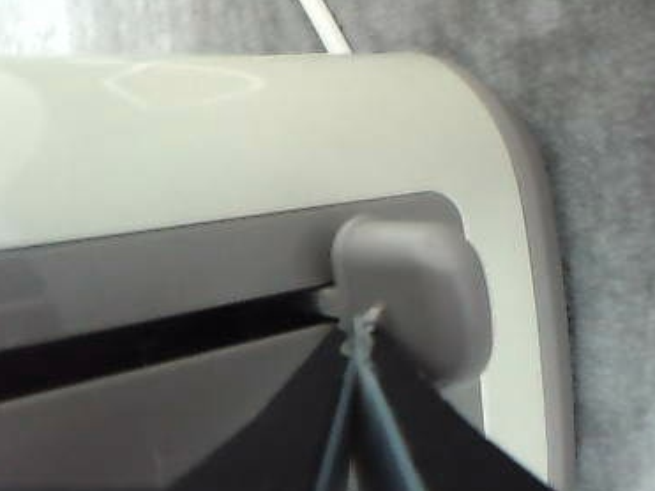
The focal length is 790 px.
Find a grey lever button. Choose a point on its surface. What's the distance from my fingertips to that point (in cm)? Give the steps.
Where the fingertips would meet: pixel (371, 341), depth ≈ 13.4 cm
Grey lever button: pixel (406, 288), depth ≈ 14.0 cm
Forward = object depth - fingertip depth = 14.0 - 13.4 = 0.6 cm
Right of the fingertips ≈ 0.6 cm
Down from the fingertips ≈ -0.8 cm
Total distance = √(forward² + right² + down²) = √(0.6² + 0.6² + (-0.8)²) = 1.2 cm
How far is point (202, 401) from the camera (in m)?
0.131
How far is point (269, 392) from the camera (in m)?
0.138
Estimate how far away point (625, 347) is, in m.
0.194
